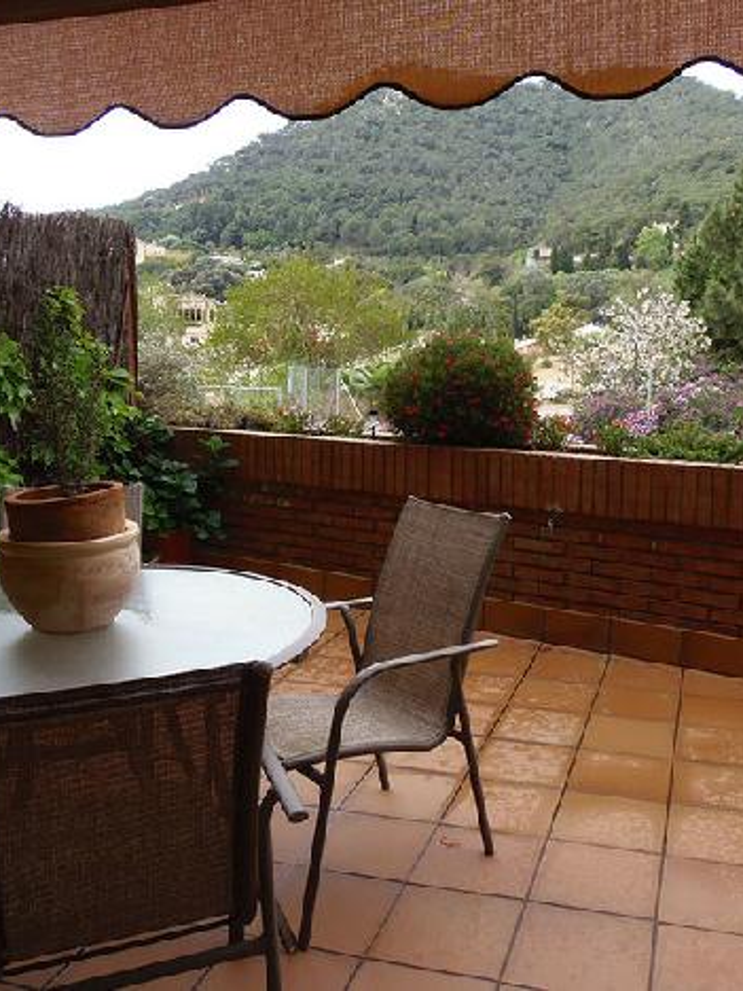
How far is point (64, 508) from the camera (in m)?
2.320
